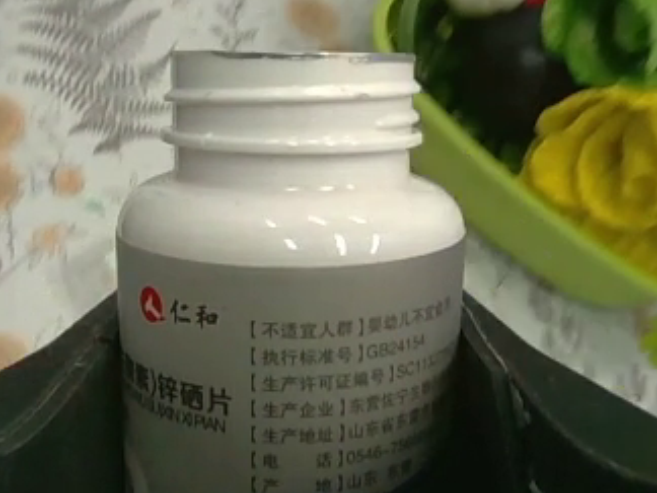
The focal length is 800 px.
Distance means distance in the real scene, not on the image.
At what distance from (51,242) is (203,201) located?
35.3 centimetres

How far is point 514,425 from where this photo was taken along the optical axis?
3.62 inches

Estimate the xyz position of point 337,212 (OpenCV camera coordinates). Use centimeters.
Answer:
(0.1, -0.4, 9.9)

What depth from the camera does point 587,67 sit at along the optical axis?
44.4 centimetres

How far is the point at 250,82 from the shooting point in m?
0.098

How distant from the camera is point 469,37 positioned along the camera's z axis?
19.54 inches

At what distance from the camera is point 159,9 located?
1.702 feet

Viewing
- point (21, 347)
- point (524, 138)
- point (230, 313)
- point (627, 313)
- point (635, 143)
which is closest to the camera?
point (230, 313)

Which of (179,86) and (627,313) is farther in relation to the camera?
(627,313)

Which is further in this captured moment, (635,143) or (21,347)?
(635,143)

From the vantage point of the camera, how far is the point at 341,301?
0.098m

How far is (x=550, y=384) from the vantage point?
98mm

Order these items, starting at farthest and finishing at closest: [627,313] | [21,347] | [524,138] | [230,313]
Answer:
[627,313]
[524,138]
[21,347]
[230,313]

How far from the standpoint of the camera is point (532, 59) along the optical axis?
18.57 inches

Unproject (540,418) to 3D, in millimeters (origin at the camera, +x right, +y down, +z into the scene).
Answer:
(22, 18, 86)

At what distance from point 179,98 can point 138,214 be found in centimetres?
1.6

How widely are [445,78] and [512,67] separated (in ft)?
0.178

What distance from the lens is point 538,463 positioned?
0.083 m

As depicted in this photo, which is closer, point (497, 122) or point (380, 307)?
point (380, 307)

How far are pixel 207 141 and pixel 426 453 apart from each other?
0.052 metres

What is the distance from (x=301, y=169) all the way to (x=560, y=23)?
15.34 inches

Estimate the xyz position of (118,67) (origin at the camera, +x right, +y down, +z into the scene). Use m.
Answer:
(-0.131, -0.112, 0.489)
